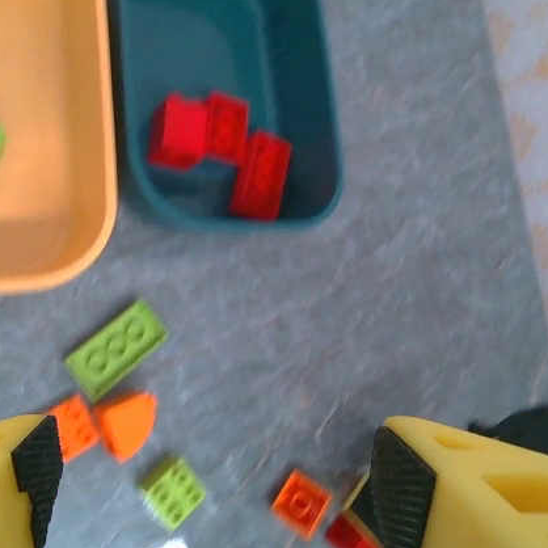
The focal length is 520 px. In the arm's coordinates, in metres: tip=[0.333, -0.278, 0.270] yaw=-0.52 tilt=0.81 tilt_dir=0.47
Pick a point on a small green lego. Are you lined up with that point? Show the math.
Small green lego: at (171, 489)
Going straight down, the gripper lands at: (12, 382)
Error right in the image: about 0.097 m
Error up in the image: about -0.069 m
Image right, in the arm's axes = (cos(yaw), sin(yaw)) = (cos(-0.52), sin(-0.52)) = (0.868, -0.497)
Image up, in the arm's axes = (-sin(yaw), cos(yaw)) = (0.497, 0.868)
Move = error right * image right + error up * image up = 0.097 * (0.868, -0.497) + (-0.069) * (0.497, 0.868) = (0.050, -0.108) m
Target = tip + move = (0.333, -0.278) + (0.050, -0.108) = (0.383, -0.386) m
Distance to move = sqrt(0.050^2 + (-0.108)^2) = 0.119 m
Lined up (within 0.02 m)? 0.119 >= 0.02, so no
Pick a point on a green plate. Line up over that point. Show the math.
Green plate: at (114, 350)
Going straight down, the gripper lands at: (12, 382)
Error right in the image: about 0.062 m
Error up in the image: about 0.019 m
Image right, in the arm's axes = (cos(yaw), sin(yaw)) = (cos(-0.52), sin(-0.52)) = (0.868, -0.497)
Image up, in the arm's axes = (-sin(yaw), cos(yaw)) = (0.497, 0.868)
Move = error right * image right + error up * image up = 0.062 * (0.868, -0.497) + 0.019 * (0.497, 0.868) = (0.063, -0.014) m
Target = tip + move = (0.333, -0.278) + (0.063, -0.014) = (0.396, -0.292) m
Distance to move = sqrt(0.063^2 + (-0.014)^2) = 0.065 m
Lined up to begin with (within 0.02 m)? 0.065 >= 0.02, so no
